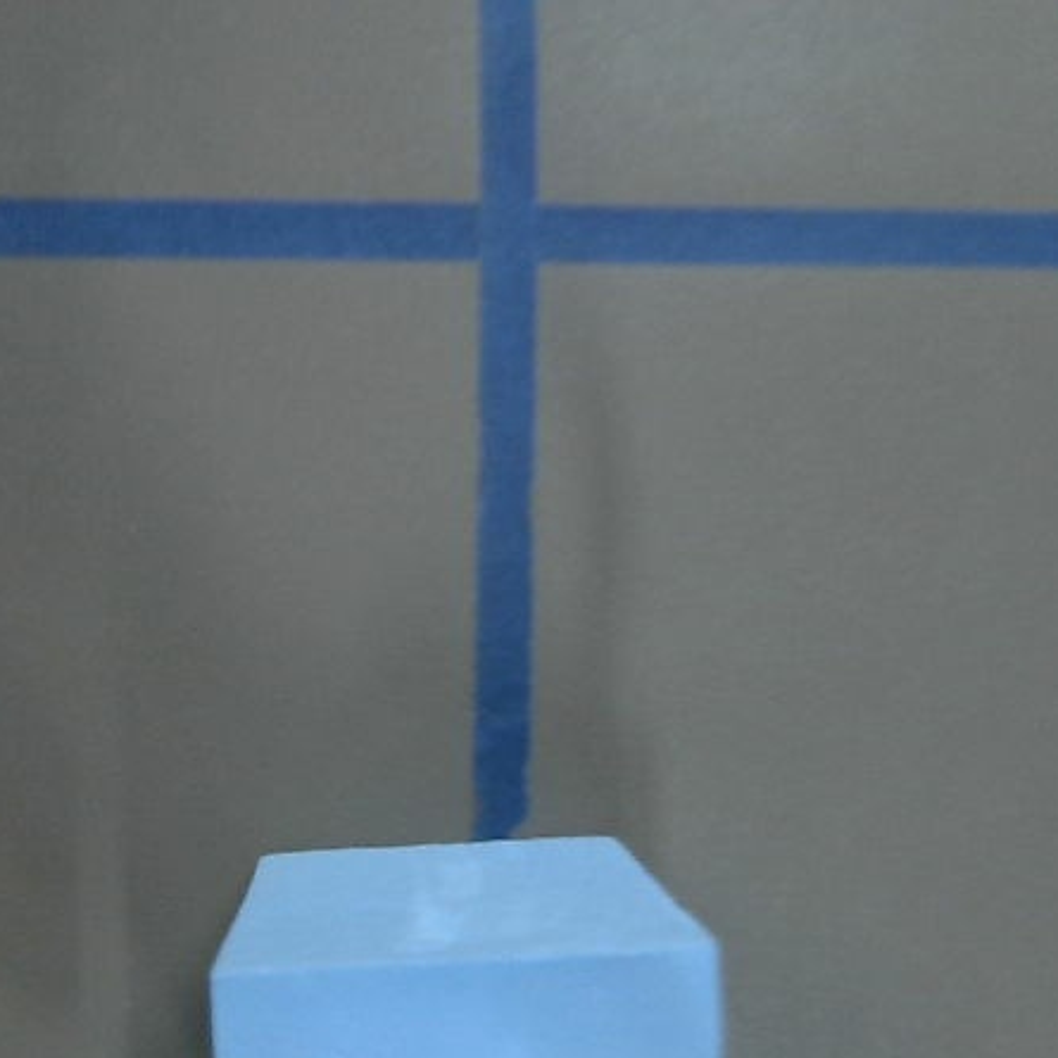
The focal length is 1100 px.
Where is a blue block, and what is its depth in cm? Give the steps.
Pixel: (514, 987)
Edges: (212, 989), (719, 989)
Size in pixels = 719 - 212 = 507 px
Real size ≈ 6.0 cm
Depth = focal length * real size / size in pixels = 1100 * 6.0 / 507 = 13.0 cm
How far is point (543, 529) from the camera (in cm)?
19.0
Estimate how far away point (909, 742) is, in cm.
19.2
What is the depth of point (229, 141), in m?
0.19
